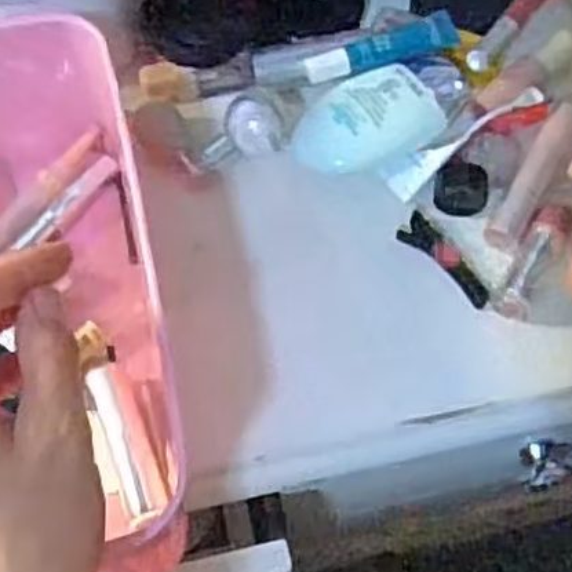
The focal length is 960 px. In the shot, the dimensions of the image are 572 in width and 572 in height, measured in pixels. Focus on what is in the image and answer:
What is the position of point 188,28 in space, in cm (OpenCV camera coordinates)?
(-5.5, -14.6, 55.2)

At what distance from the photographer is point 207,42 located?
0.558 metres

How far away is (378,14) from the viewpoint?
1.800 ft

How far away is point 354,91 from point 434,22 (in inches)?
2.28

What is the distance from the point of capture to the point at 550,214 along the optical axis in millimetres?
475

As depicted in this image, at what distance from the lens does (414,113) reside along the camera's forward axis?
49.9 centimetres

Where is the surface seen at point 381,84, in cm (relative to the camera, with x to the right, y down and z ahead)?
(5.0, -10.6, 50.8)

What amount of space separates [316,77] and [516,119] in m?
0.109

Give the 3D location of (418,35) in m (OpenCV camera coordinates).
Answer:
(0.071, -0.134, 0.515)

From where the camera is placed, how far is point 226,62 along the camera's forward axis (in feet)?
1.838

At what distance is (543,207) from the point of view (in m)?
0.477

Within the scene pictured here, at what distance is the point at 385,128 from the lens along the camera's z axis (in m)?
0.499

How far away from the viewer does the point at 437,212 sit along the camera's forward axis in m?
0.496

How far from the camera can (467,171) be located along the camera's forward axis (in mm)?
488
